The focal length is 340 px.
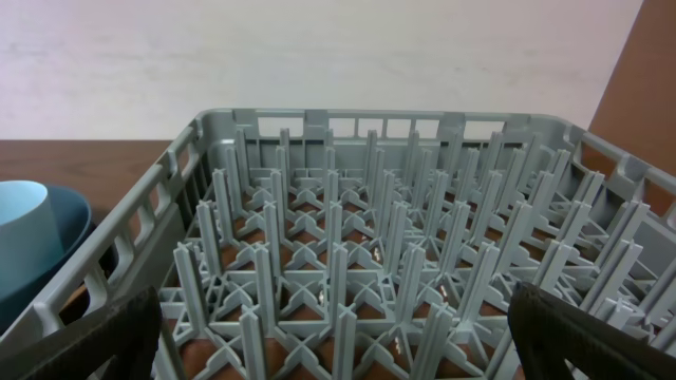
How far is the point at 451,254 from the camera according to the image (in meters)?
0.310

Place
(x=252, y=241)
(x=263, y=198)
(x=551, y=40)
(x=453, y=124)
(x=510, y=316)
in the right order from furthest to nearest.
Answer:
(x=551, y=40) > (x=453, y=124) > (x=263, y=198) > (x=252, y=241) > (x=510, y=316)

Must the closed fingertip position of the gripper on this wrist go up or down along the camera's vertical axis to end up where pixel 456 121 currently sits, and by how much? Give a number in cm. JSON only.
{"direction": "up", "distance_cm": 12.3}

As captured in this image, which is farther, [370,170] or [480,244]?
[370,170]

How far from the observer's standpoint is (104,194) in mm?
443

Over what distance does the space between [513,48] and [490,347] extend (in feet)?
1.638

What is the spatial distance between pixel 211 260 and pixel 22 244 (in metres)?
0.135

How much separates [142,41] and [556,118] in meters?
0.616

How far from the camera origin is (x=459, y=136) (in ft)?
1.503

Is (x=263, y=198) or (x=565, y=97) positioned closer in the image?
(x=263, y=198)

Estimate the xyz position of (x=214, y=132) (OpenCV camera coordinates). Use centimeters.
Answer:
(-15.1, -7.0, 43.0)

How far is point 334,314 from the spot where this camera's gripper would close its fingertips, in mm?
186

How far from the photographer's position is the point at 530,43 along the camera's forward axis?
56.1cm

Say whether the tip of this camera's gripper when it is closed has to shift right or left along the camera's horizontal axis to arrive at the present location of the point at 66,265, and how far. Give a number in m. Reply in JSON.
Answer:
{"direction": "left", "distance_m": 0.157}

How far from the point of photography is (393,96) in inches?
23.30

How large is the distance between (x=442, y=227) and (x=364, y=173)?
0.422 ft

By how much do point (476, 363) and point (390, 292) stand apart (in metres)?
0.083

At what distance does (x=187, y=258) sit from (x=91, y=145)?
0.465 m

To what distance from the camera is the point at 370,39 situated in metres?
0.545

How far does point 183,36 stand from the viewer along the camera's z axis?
20.65 inches

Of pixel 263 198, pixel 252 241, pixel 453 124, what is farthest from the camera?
pixel 453 124

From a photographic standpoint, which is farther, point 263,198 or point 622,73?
point 622,73

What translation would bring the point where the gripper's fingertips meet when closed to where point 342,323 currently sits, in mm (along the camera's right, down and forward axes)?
(5, 41, 98)

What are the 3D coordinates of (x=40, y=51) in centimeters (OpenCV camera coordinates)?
(-45.2, -21.1, 52.2)

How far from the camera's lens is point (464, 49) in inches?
22.04

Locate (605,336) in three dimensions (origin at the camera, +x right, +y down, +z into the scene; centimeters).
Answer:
(5.0, 2.7, 6.2)

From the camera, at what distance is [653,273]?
0.321m
